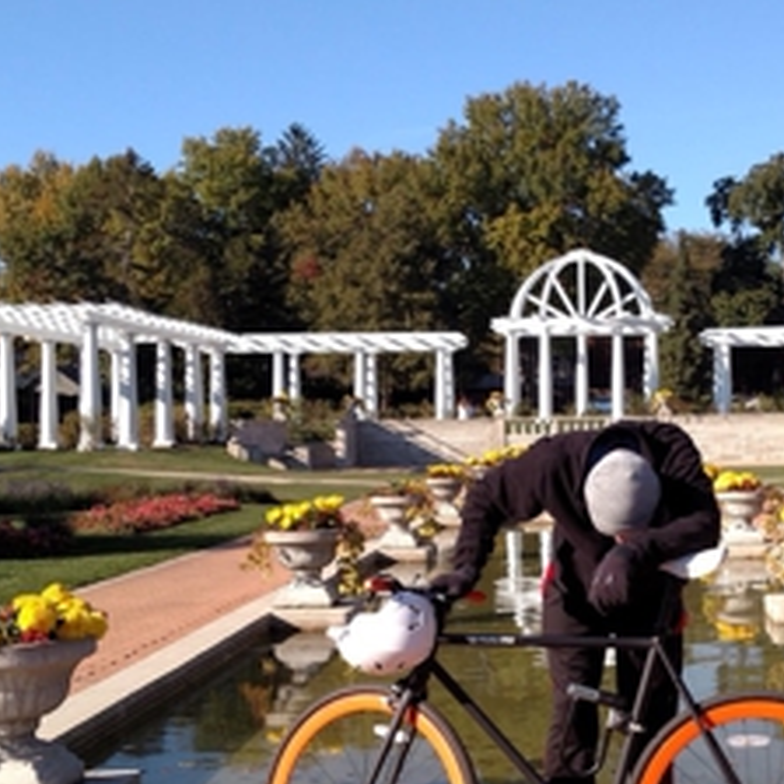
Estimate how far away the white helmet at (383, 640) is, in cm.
439.1
